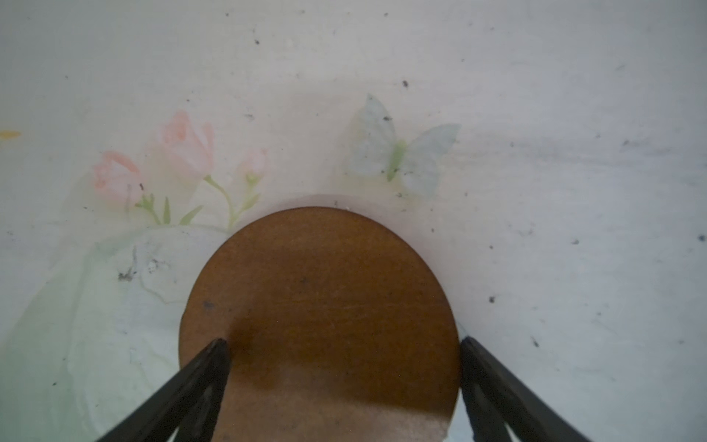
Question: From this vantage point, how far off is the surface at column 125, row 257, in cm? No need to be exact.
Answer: 11

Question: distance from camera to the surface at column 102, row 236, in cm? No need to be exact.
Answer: 11

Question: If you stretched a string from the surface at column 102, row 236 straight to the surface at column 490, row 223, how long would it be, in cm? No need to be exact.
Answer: 17

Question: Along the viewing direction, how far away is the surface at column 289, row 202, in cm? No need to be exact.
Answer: 11

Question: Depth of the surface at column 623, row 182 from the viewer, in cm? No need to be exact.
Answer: 10

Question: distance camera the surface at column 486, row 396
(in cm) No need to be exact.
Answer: 8

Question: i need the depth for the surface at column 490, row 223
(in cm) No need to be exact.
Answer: 10

